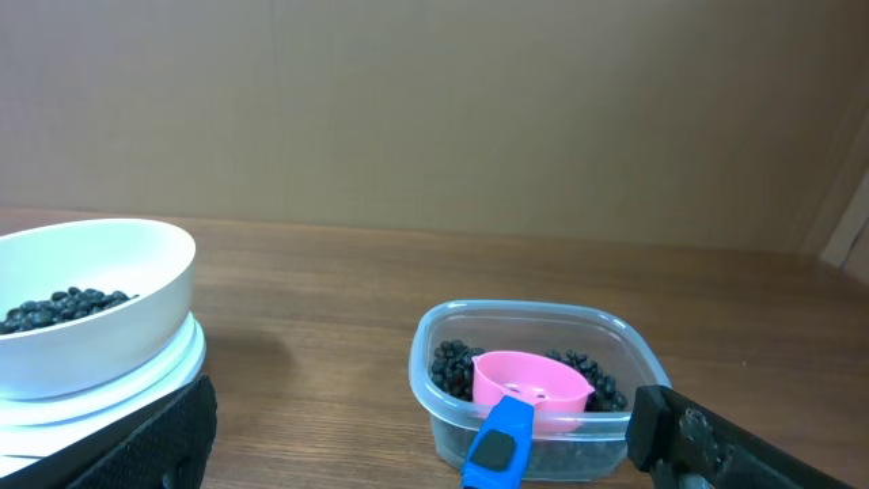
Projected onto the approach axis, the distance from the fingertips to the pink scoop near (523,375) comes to 17.8 cm.
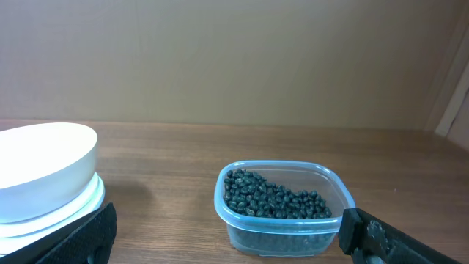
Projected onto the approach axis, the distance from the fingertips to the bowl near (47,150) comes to 24.5 cm.
